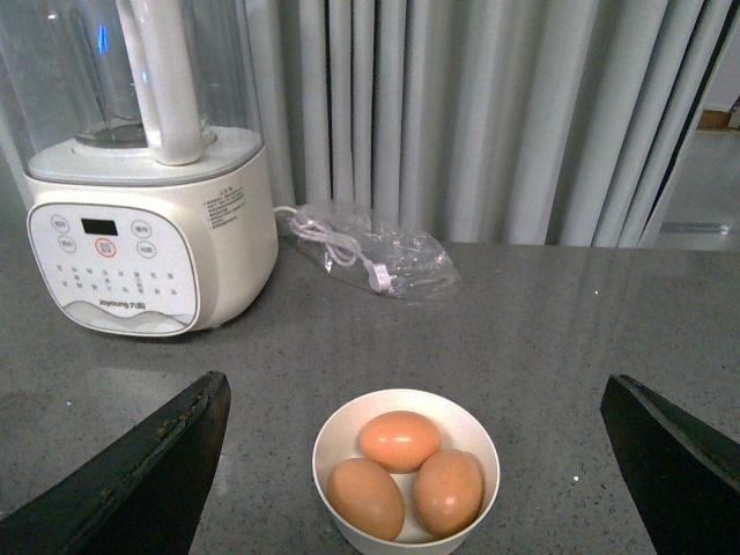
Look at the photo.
From the topmost egg near (399, 439), how far is the white bowl near (468, 431)? Measure in cm.
Answer: 4.9
the point at (186, 451) vs the topmost egg near (399, 439), which is further away
Answer: topmost egg near (399, 439)
Less than 110 centimeters from the camera: is that where the point at (481, 20) is?
Answer: Yes.
Taking 20 centimeters as the threshold, is the white bowl near (468, 431) beyond it from the camera?
Answer: Yes.
What's the distance to the point at (160, 118) from the camera position? Measure in cm.
Answer: 36.5
Report the depth value at the point at (309, 486). Measure in cm.
Answer: 32.4
